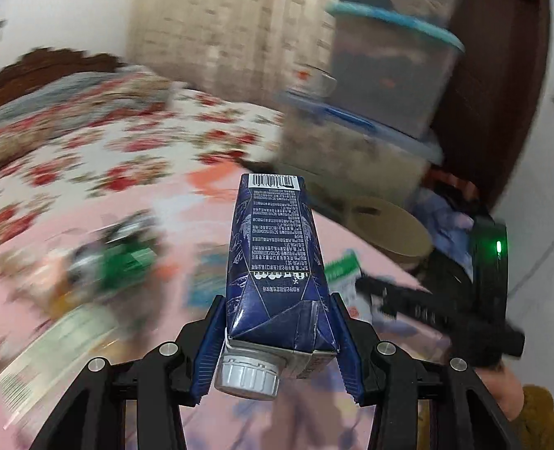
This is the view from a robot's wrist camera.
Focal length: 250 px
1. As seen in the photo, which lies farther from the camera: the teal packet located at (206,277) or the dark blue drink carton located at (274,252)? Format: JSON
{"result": "teal packet"}
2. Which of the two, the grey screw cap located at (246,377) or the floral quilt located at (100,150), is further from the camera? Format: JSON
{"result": "floral quilt"}
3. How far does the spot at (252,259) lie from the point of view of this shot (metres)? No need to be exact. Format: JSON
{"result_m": 0.11}
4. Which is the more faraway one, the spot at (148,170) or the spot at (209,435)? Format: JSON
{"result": "spot at (148,170)"}
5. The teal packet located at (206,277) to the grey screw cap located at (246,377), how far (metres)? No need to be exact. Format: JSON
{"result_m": 0.19}
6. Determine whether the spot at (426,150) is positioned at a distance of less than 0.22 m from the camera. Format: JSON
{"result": false}
